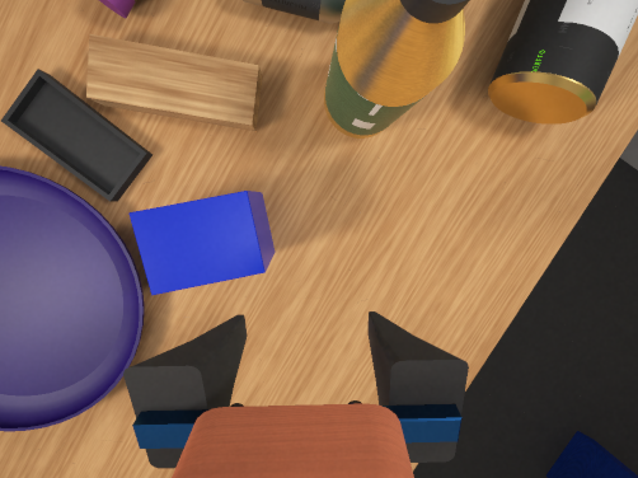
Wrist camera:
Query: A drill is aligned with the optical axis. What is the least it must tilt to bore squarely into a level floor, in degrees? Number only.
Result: 8
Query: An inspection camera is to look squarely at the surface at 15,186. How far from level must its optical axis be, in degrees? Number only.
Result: 69
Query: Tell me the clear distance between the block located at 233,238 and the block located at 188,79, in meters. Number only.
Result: 0.05
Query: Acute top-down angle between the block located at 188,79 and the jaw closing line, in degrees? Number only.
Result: 10
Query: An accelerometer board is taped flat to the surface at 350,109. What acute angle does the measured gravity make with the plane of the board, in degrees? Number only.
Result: 0
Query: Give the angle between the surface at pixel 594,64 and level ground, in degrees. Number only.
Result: 10
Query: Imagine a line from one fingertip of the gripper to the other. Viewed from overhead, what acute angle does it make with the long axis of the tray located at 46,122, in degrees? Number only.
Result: 41
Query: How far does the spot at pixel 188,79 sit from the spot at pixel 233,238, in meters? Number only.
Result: 0.13
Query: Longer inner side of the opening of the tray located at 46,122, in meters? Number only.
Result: 0.09
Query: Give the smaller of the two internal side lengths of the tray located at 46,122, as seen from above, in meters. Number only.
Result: 0.04
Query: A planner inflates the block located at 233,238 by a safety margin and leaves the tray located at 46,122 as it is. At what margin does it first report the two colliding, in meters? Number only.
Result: 0.04
